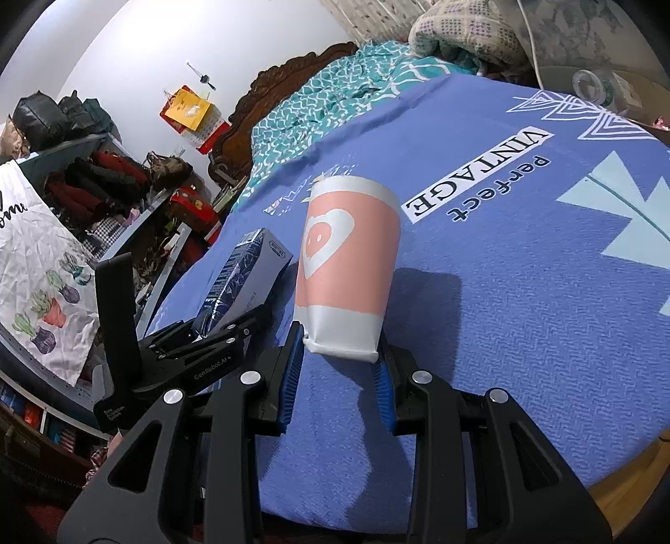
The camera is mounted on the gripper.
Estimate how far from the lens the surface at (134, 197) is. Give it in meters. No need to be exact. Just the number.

1.44

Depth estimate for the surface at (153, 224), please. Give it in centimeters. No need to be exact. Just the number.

171

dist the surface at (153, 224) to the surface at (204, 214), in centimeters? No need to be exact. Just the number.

46

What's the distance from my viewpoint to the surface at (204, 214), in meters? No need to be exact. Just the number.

1.98

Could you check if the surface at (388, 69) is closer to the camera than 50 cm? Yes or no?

No

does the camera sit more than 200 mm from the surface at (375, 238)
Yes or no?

No

